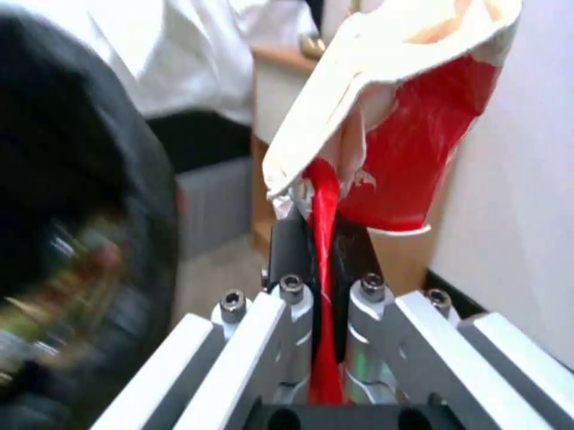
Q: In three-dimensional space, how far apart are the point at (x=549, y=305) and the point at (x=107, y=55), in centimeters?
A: ~95.8 cm.
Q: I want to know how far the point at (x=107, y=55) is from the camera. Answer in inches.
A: ~21.4 in.
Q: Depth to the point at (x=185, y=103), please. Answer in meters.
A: ~0.669 m.
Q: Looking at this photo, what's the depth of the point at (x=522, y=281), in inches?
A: ~25.0 in.
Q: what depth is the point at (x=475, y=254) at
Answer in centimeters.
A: ~70.2 cm.
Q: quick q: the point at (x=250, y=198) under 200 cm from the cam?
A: Yes.
